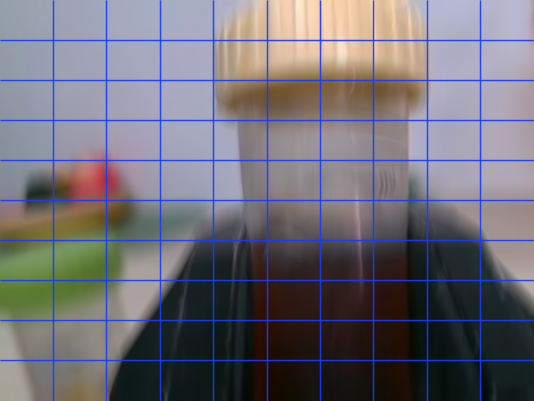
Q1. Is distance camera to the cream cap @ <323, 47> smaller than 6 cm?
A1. No

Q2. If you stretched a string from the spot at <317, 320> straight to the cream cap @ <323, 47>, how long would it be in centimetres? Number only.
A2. 3.8

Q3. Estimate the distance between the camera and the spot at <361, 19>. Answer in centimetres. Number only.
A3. 7.7

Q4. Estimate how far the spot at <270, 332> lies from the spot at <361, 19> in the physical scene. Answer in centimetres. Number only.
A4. 4.6

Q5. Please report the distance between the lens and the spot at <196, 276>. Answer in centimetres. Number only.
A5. 7.6

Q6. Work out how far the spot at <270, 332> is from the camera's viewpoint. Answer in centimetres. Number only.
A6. 8.3

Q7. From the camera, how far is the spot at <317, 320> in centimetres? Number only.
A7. 8.0

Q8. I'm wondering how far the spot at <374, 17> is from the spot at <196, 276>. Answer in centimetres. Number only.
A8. 4.3

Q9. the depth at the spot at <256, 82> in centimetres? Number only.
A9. 7.9

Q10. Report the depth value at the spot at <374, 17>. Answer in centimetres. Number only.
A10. 7.7

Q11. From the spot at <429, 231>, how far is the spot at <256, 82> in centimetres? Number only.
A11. 3.3

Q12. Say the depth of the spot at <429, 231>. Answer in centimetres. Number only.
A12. 8.2

